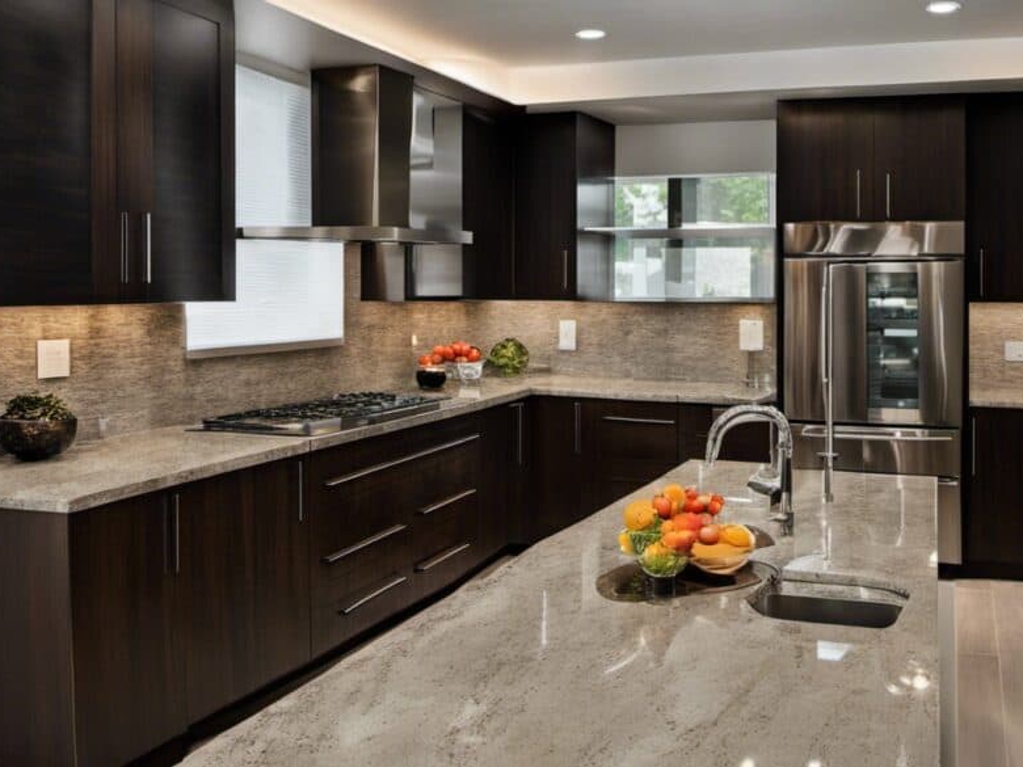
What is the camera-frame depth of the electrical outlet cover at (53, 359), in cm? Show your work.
Edge pixels: (54, 339), (54, 379)
True size across the view ≈ 13.1 cm
Size in the image = 379 − 339 = 40 px
Focal length ≈ 1210 px
Depth = focal length × true size / size in the image = 1210 × 13.1 / 40 = 396.3 cm
